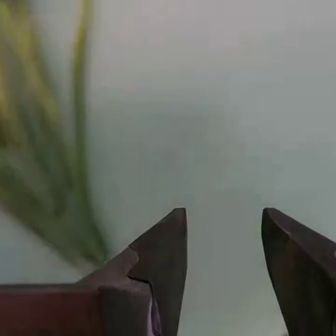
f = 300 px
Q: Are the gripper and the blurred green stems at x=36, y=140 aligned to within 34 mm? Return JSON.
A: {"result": false}
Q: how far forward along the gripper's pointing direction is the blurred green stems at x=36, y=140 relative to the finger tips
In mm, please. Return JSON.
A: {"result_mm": 33}
